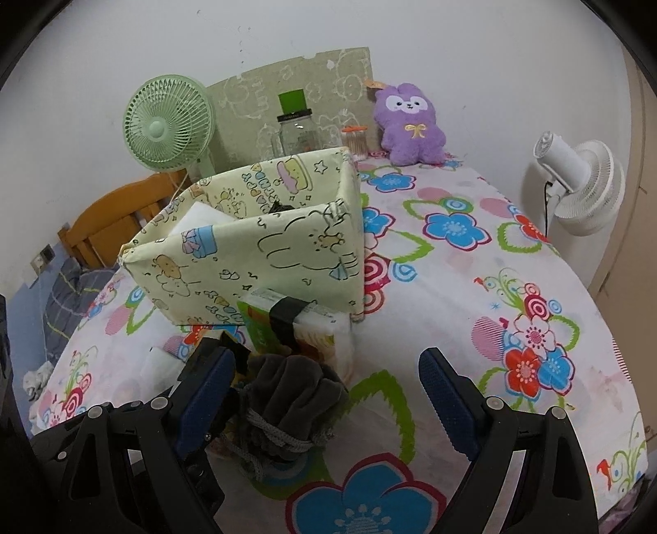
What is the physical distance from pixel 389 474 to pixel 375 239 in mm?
223

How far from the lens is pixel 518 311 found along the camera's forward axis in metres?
0.16

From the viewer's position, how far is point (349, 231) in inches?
5.46

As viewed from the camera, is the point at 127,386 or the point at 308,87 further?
the point at 308,87

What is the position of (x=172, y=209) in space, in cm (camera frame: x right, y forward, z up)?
(-16.5, 22.8, 7.7)

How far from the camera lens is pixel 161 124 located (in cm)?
32.5

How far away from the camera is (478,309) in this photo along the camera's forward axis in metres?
0.17

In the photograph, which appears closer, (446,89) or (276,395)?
(276,395)

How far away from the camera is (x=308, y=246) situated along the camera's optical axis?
14.4cm

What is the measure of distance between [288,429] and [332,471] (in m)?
0.04

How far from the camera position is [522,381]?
12.1cm

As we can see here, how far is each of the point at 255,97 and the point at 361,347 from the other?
62.4 centimetres

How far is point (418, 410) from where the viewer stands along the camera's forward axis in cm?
13.1

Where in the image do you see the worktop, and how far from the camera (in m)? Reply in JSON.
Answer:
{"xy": [472, 295], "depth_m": 0.186}

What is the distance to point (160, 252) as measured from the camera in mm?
150

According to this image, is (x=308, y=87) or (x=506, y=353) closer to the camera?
(x=506, y=353)

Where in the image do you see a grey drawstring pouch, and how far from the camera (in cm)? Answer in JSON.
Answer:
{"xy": [291, 398], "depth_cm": 11.1}

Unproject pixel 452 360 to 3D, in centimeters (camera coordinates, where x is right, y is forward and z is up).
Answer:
(8.5, 14.9, -5.3)

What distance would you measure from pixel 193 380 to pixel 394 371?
122mm
